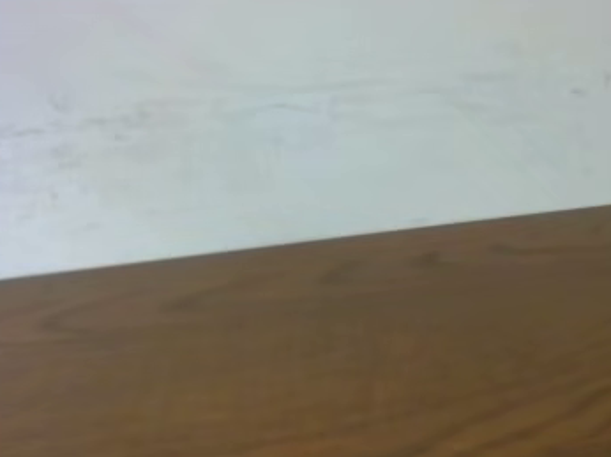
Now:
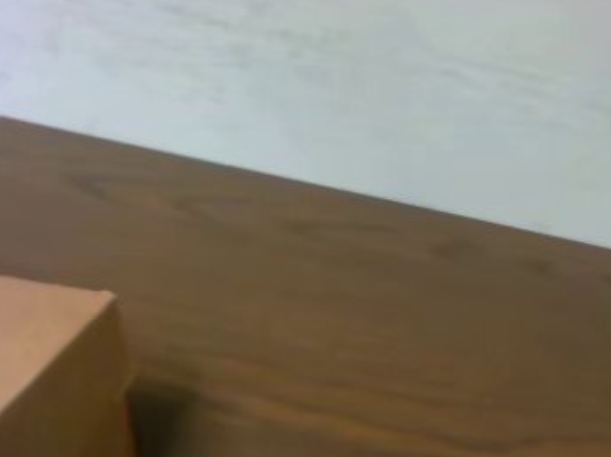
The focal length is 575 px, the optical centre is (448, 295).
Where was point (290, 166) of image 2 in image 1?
[156, 247]
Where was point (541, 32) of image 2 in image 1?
[349, 40]
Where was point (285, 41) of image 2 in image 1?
[101, 129]
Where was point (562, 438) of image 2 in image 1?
[483, 417]
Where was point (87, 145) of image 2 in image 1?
out of view
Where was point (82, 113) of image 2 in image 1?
out of view
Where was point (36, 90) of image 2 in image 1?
out of view
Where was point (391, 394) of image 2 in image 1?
[307, 436]
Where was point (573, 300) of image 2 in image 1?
[467, 281]
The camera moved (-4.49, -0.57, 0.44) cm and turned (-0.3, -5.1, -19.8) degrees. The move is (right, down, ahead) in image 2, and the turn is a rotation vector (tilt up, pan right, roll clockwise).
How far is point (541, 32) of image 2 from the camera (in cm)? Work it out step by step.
Match in image 1: (349, 40)
Lens distortion: small
Corrected for the turn = (349, 40) rotated by (0.3, 5.1, 19.8) degrees = (492, 28)
Shift in x = 492 - 541 = -49 px
Pixels from centre = 492 - 448 = 44 px
Depth = (focal length × move right - pixels from centre × move ahead) / shift = (575 × (-4.49) - 44 × 0.44) / (-49) = (-2581.75 - 19.36) / (-49) = -2601.11 / (-49) = 53.1 cm
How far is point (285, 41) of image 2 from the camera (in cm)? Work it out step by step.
Match in image 1: (101, 129)
Lens distortion: small
Corrected for the turn = (101, 129) rotated by (0.3, 5.1, 19.8) degrees = (238, 38)
Shift in x = 238 - 285 = -47 px
Pixels from centre = 238 - 448 = -210 px
Depth = (focal length × move right - pixels from centre × move ahead) / shift = (575 × (-4.49) - (-210) × 0.44) / (-47) = (-2581.75 - (-92.4)) / (-47) = -2489.35 / (-47) = 53.0 cm
